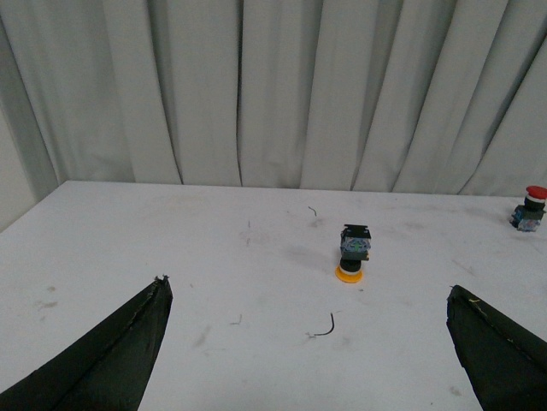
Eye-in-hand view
Estimate how far the yellow button at x=352, y=253 sits to the left or right of the gripper tips.
Right by 9.7 centimetres
how far in front of the tool tip is the yellow button at x=352, y=253, along the approach
~28.7 centimetres
